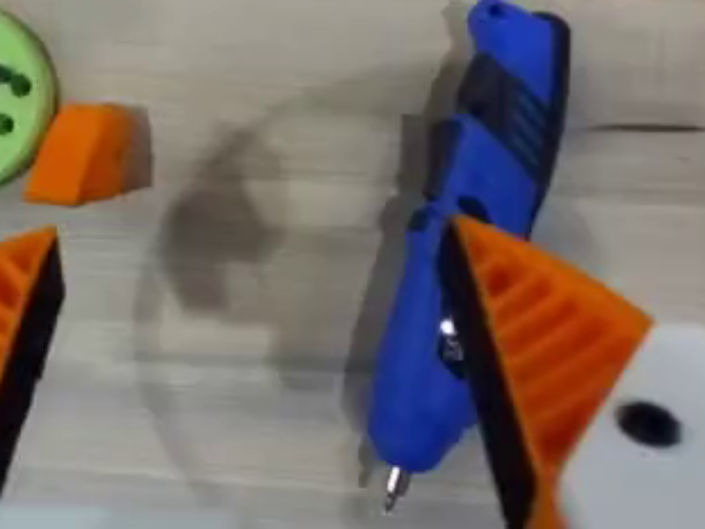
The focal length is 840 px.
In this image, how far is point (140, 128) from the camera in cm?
37.6

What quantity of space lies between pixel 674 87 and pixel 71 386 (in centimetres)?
31.0

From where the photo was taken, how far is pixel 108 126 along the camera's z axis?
32.7cm

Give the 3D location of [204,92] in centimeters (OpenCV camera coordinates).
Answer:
(-6.8, -8.0, 37.6)

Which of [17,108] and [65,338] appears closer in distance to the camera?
[17,108]

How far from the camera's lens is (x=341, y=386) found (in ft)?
1.313

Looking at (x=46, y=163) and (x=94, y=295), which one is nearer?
(x=46, y=163)

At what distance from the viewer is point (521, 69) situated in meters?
0.351

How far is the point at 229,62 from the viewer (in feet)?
1.231

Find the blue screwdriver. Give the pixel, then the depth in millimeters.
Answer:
(423,375), 357 millimeters

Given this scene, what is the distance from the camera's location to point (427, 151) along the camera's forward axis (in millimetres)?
388

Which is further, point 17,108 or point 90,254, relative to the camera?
point 90,254

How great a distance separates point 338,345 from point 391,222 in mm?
63

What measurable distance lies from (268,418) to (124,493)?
3.10 inches

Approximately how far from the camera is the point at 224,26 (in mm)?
373

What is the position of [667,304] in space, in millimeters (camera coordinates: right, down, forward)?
(141, 17, 408)

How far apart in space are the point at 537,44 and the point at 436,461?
0.180 metres

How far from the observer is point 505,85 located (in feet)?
1.153
